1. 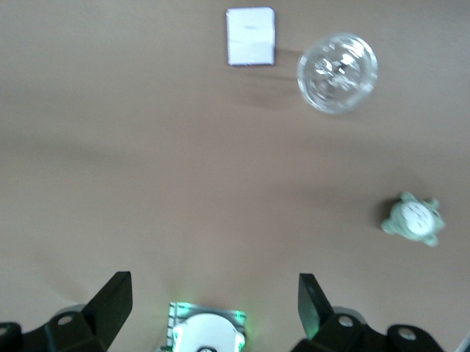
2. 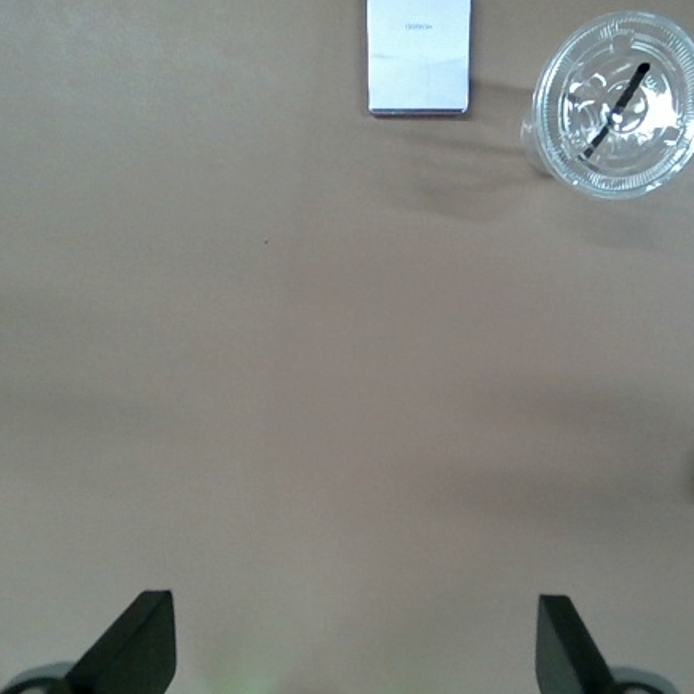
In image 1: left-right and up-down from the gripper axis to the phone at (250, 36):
right: 1.5 inches / up: 10.1 inches
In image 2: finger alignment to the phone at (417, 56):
right: 1.0 inches / up: 10.5 inches
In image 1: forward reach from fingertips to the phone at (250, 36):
13.2 inches
